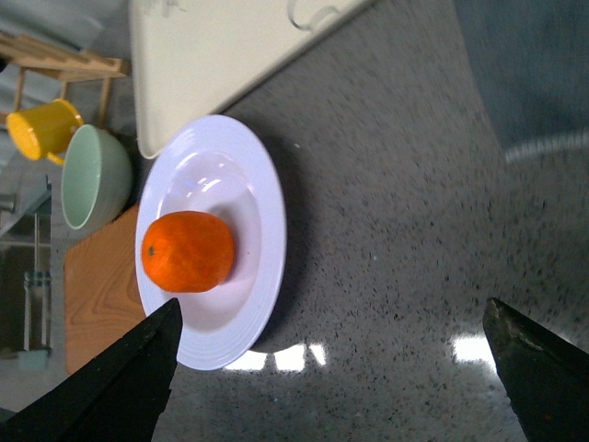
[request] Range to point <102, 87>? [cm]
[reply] 53.2
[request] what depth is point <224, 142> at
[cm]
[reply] 29.5
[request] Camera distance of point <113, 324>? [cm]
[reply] 46.9
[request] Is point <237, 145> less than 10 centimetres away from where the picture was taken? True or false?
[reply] False
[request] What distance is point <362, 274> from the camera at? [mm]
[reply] 229
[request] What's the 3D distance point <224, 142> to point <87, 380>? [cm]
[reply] 24.7
